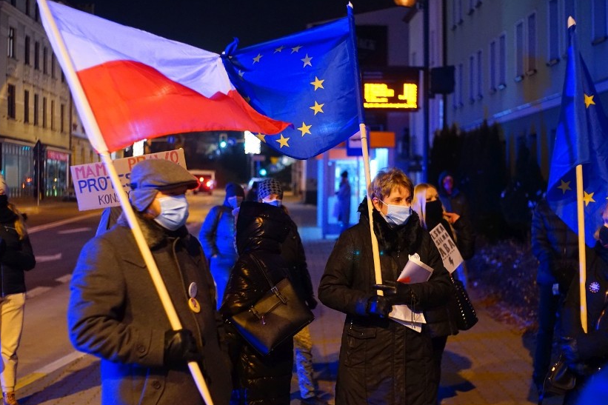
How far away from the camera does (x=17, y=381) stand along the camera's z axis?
7412mm

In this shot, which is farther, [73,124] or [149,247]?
[73,124]

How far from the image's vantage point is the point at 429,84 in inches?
626

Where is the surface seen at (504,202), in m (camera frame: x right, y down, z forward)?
(4.23, 0.00, 16.34)

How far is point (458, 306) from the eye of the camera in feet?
19.4

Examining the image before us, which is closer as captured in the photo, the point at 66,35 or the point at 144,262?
the point at 144,262

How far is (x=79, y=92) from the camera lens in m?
3.84

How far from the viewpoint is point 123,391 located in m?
3.33

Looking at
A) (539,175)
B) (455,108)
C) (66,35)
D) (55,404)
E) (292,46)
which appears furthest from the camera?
(455,108)

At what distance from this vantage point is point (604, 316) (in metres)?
4.41

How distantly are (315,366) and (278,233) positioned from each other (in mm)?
3313

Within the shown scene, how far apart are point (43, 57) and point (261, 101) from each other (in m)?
52.6

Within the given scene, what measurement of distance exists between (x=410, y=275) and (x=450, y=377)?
344 cm

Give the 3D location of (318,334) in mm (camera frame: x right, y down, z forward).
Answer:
(173, 1617, 9536)

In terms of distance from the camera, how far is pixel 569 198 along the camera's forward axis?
18.3 ft

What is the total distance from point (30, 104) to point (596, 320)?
168ft

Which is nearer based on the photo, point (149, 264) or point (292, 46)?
point (149, 264)

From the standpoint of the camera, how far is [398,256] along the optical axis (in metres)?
4.36

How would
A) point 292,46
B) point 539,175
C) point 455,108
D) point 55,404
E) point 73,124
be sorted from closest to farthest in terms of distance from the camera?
point 292,46, point 55,404, point 539,175, point 455,108, point 73,124

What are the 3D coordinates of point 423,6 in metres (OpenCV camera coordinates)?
(2.43, -3.97, 15.70)

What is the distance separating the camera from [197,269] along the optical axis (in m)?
3.62

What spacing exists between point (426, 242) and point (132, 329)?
6.30 ft

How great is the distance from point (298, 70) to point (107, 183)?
5.27ft
